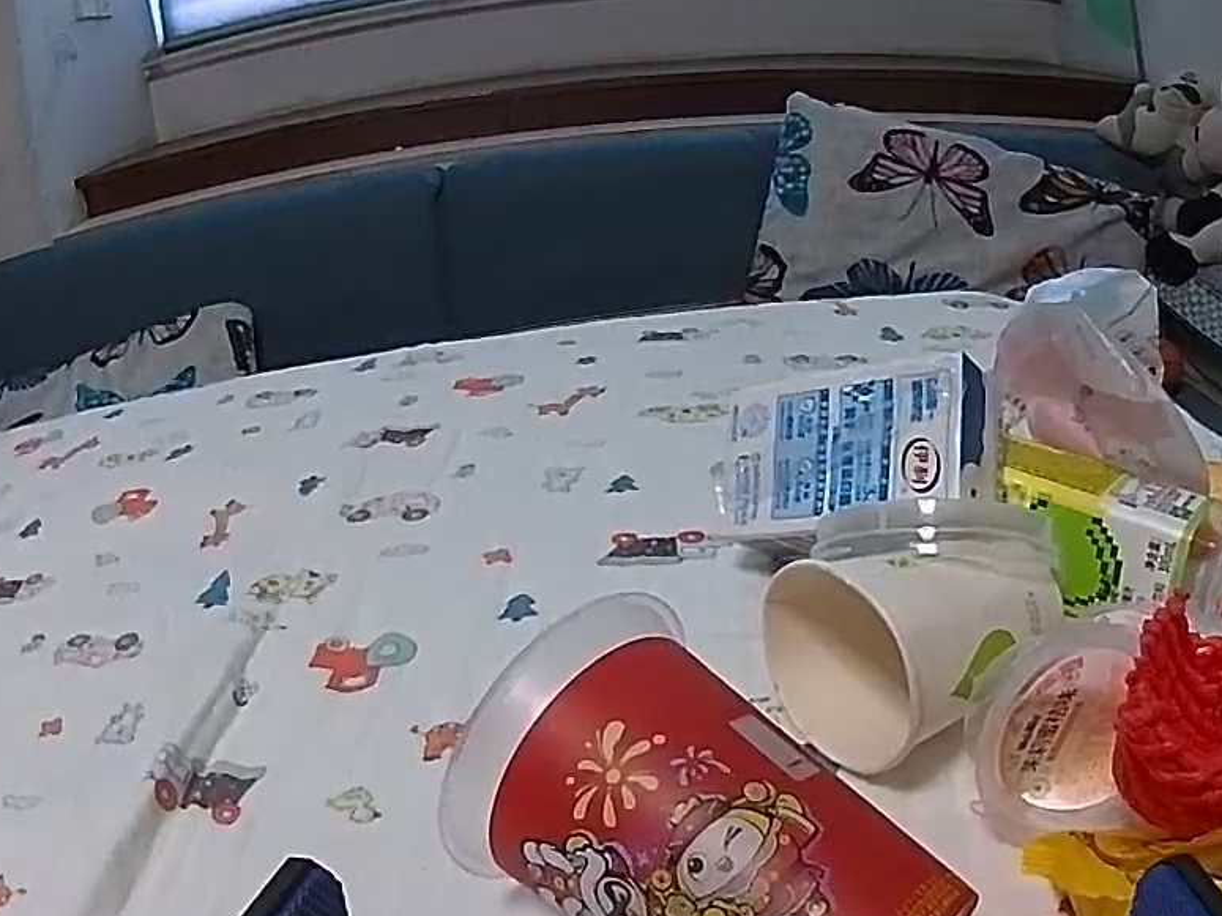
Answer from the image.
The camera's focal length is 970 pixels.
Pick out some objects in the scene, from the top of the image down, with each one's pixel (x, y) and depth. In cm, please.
- butterfly print pillow: [858, 202], 127.7 cm
- clear round plastic container: [1017, 539], 31.4 cm
- white paper cup: [869, 659], 32.6 cm
- clear round plastic container: [1039, 737], 27.0 cm

